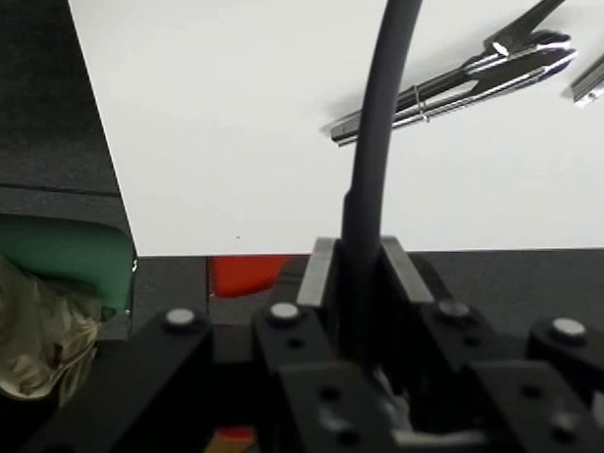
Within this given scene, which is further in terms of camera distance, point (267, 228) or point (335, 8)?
point (267, 228)

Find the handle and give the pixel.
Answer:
(390, 48)

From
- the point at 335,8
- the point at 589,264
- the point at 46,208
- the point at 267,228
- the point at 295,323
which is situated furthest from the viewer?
the point at 589,264

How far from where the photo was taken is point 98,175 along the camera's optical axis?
6.303 feet

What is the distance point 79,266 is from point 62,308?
0.325ft

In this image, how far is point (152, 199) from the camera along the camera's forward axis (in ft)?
2.324

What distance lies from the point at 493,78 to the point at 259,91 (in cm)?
19.0

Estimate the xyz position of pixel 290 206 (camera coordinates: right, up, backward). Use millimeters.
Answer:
(-14, 22, -745)

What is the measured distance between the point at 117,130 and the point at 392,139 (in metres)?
0.260

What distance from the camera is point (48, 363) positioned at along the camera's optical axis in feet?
4.489

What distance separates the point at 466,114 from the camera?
0.627 meters

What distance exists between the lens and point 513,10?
52.2 cm

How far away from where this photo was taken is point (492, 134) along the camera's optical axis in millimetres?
658

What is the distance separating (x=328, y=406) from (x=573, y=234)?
2.662 feet

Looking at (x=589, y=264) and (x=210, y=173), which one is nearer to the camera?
(x=210, y=173)

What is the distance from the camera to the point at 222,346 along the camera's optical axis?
129 millimetres

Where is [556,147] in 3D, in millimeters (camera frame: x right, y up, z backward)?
(245, 78, -686)

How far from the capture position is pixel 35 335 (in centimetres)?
134.2
